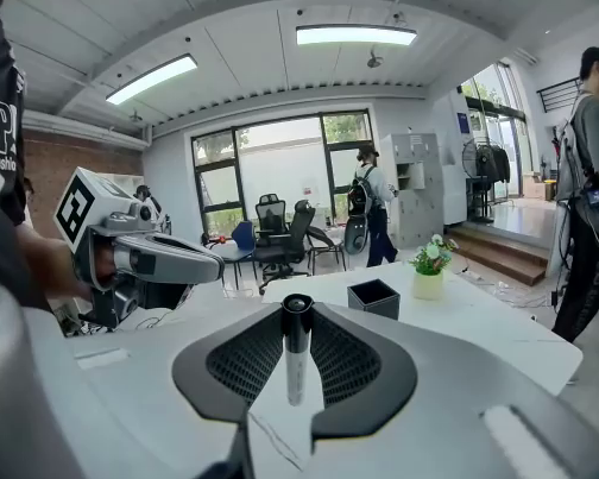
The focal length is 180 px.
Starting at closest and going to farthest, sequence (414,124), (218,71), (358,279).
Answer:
(358,279)
(218,71)
(414,124)

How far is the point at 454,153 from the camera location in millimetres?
2671

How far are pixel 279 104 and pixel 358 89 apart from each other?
1424 mm

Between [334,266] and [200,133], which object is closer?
[334,266]

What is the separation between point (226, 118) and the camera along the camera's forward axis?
8.735 ft

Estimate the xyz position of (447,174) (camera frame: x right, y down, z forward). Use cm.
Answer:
(255.3, -105.5, 242.1)

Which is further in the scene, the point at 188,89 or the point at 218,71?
the point at 188,89

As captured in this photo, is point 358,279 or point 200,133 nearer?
point 358,279

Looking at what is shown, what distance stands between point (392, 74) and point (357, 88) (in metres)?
0.668

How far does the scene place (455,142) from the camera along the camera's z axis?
2.617m

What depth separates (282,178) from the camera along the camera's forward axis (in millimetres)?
3187

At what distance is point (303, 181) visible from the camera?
8.992 feet

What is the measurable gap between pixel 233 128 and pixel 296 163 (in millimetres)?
1415

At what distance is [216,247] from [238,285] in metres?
1.291

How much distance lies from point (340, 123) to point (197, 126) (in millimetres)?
2734

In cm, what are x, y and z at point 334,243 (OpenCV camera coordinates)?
(43.8, 4.8, 221.9)

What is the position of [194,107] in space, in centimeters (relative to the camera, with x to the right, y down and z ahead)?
(-187.7, -226.7, 237.6)

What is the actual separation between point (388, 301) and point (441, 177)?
3.250 m

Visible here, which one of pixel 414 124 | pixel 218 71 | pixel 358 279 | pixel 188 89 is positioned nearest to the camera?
pixel 358 279

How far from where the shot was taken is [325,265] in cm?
261.9

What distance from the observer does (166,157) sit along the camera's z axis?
2846 millimetres

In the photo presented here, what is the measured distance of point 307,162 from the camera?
3103mm

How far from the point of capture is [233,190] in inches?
129.11
